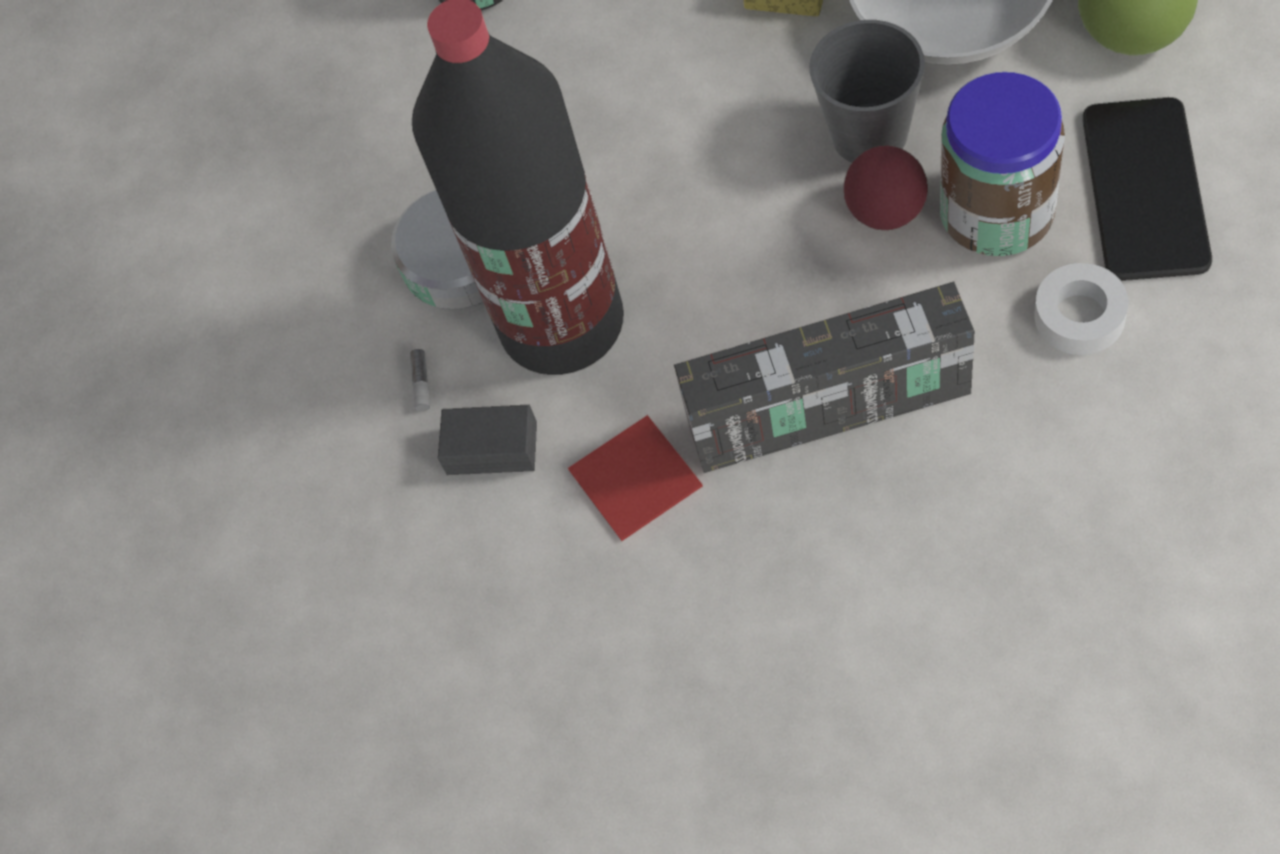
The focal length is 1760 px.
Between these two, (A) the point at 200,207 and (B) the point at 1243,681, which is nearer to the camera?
(B) the point at 1243,681

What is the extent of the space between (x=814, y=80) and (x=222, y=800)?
0.598m

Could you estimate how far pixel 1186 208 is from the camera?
3.817 feet

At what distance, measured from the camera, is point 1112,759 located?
1.014 meters

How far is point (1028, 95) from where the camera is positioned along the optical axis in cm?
110.0

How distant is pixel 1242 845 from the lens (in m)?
0.982

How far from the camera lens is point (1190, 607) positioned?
1048 millimetres

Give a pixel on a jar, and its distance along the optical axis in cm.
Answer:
(1001,163), 108.2 cm

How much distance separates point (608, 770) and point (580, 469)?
20.1 centimetres

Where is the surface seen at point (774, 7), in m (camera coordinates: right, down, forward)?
(0.099, -0.308, 1.290)

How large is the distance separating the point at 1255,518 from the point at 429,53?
0.682 metres

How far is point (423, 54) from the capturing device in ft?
4.352

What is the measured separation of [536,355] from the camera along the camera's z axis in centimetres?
116.2

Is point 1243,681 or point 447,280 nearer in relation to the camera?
point 1243,681

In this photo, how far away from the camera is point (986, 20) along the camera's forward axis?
1.262 meters

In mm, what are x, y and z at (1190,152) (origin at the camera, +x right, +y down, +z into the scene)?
(371, -185, 1183)

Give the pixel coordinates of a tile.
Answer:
(635, 477)

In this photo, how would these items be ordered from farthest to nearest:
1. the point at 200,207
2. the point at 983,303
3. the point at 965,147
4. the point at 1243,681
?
the point at 200,207 > the point at 983,303 > the point at 965,147 > the point at 1243,681

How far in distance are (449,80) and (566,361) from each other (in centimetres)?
26.7
